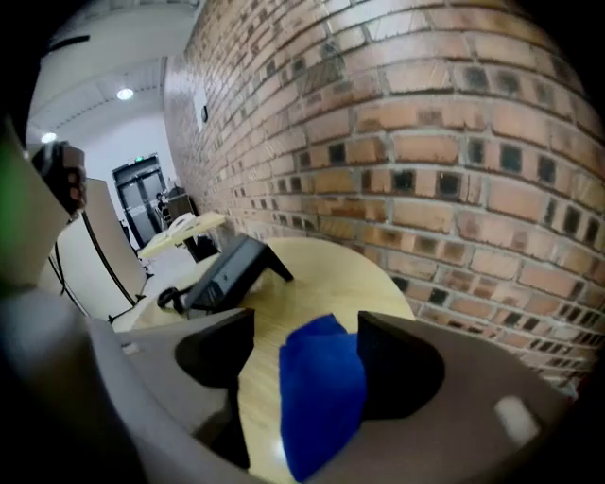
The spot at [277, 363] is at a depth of 6.0 inches.
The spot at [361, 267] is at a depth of 11.3 inches.
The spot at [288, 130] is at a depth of 13.1 inches.
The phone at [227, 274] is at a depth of 8.7 inches.
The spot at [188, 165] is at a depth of 59.2 inches.
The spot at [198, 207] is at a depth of 79.9 inches.
